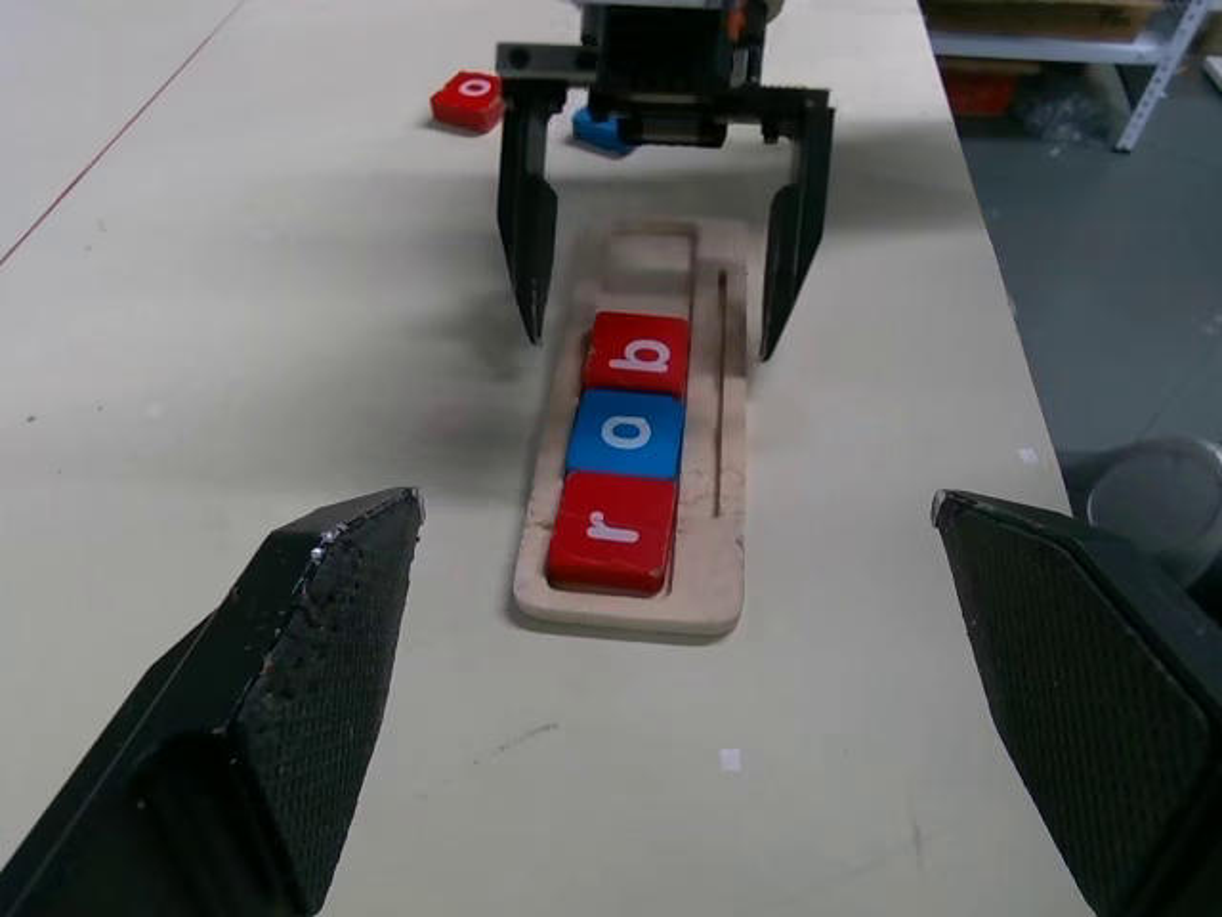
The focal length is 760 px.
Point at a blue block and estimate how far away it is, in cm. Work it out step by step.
Location: (625, 430)
Edge pixels: (573, 429), (680, 438)
Span in the image = sqrt((680 - 573)^2 + (438 - 429)^2) = 107 px
Actual span ≈ 3.1 cm
Depth = focal length * actual span / span in the image = 760 * 3.1 / 107 = 22.0 cm
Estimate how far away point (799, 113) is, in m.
0.211
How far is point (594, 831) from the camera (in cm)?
16.0
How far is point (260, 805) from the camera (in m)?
0.060
